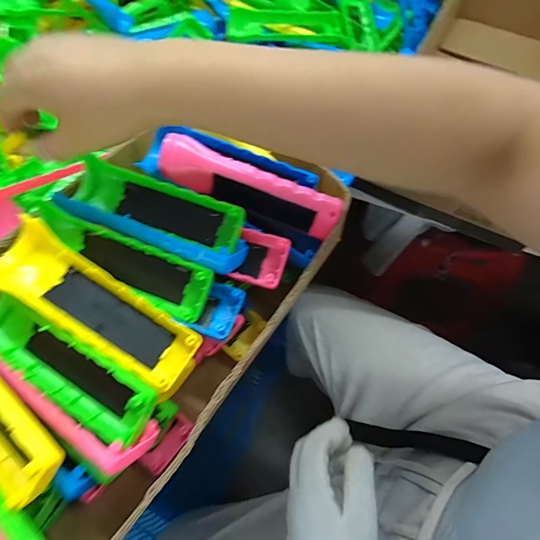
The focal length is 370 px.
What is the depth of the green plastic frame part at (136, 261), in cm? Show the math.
Edges: (37, 212), (211, 289)
Actual span ~ 14.4 cm
Apparent span = sqrt((211 - 37)**2 + (289 - 212)**2) = 190 px
Distance from the camera = focal length * actual span / apparent span = 370 * 14.4 / 190 = 28.0 cm
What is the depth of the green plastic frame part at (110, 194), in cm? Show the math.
Edges: (83, 176), (239, 233)
Actual span ~ 13.4 cm
Apparent span = sqrt((239 - 83)**2 + (233 - 176)**2) = 166 px
Distance from the camera = focal length * actual span / apparent span = 370 * 13.4 / 166 = 29.9 cm
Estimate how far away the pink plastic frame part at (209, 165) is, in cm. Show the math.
Edges: (160, 150), (336, 223)
Actual span ~ 16.1 cm
Apparent span = sqrt((336 - 160)**2 + (223 - 150)**2) = 191 px
Distance from the camera = focal length * actual span / apparent span = 370 * 16.1 / 191 = 31.2 cm
